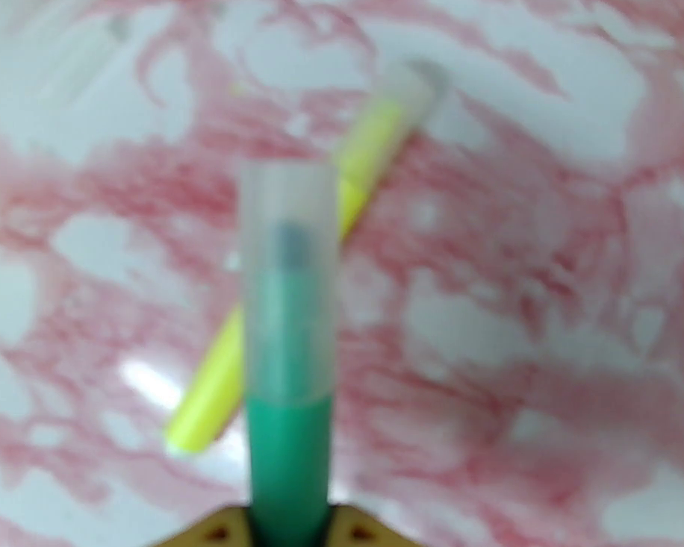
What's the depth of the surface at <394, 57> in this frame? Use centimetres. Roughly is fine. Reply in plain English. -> The depth is 14 cm.
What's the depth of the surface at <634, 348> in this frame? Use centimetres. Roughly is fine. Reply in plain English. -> The depth is 12 cm.
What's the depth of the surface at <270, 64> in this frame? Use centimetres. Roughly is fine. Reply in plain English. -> The depth is 15 cm.
